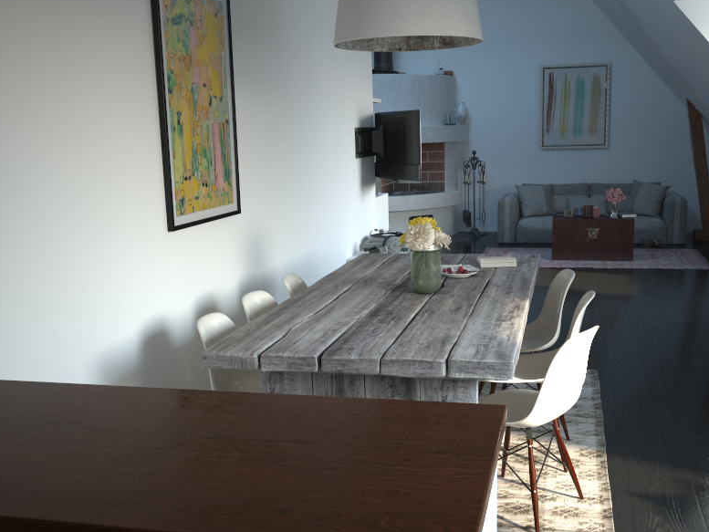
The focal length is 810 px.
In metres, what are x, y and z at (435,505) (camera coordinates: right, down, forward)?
(0.14, 0.42, 1.40)

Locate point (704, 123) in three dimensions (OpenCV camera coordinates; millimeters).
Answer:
(4710, -1913, 10775)

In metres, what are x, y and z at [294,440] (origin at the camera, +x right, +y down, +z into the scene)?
(-0.13, 0.37, 1.73)

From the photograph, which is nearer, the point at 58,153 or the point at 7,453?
the point at 7,453

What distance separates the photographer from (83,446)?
174 cm

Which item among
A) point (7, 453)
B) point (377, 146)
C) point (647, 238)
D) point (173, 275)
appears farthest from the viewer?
point (647, 238)

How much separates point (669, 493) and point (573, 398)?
0.71 metres

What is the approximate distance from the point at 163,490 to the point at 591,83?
36.4 ft

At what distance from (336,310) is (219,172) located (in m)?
1.16

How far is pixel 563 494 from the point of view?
3.42 metres

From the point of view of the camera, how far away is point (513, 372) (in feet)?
8.93

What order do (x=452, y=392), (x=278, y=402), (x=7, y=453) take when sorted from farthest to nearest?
1. (x=452, y=392)
2. (x=278, y=402)
3. (x=7, y=453)

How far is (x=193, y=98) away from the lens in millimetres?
3981

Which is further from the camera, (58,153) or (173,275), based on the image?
(173,275)

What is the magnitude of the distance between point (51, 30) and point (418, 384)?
184cm

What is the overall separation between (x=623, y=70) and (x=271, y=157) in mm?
7937

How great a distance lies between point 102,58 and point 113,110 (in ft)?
0.68

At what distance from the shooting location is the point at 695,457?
12.3ft

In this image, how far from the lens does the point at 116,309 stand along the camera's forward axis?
3371mm

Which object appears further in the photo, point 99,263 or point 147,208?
point 147,208

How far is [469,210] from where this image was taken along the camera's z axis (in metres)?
12.3

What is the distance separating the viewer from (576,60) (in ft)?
37.9

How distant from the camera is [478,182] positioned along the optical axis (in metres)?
12.0
